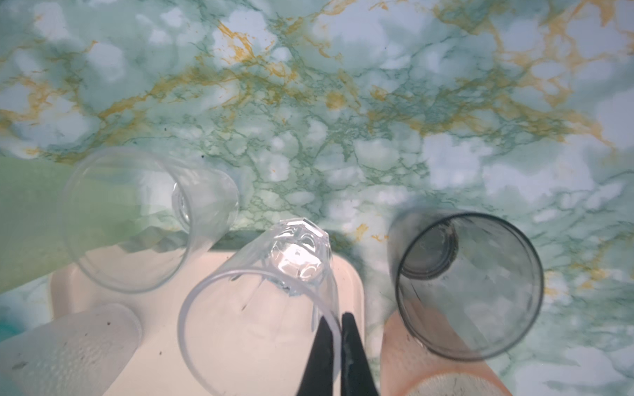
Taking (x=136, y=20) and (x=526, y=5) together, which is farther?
(x=136, y=20)

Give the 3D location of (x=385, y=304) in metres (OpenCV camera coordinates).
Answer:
(0.060, 0.086, 0.201)

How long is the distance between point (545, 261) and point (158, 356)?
0.34 meters

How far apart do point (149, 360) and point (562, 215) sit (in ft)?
1.23

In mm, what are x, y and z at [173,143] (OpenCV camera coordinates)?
(-119, -44, 206)

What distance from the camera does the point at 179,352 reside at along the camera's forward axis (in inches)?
8.84

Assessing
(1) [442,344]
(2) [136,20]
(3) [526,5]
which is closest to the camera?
(1) [442,344]

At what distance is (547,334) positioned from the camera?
18.8cm

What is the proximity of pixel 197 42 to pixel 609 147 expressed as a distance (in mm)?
335

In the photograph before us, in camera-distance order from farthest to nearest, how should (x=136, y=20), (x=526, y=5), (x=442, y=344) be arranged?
(x=136, y=20), (x=526, y=5), (x=442, y=344)

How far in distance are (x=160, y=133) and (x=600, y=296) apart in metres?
0.39

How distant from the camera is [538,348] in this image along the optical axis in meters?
0.19

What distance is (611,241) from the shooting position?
0.571ft

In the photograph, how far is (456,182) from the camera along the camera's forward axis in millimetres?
183

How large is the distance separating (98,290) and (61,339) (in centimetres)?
6.1

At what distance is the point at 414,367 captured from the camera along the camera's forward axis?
0.14m

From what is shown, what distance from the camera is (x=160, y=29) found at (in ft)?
0.65

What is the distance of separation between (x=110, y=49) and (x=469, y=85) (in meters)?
0.29

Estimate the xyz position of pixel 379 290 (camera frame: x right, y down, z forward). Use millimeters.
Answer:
(55, 74, 200)

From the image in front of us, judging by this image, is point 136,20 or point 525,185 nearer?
point 525,185

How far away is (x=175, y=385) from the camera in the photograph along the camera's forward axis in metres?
0.23

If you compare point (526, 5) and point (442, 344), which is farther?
point (526, 5)

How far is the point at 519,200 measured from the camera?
0.18 m
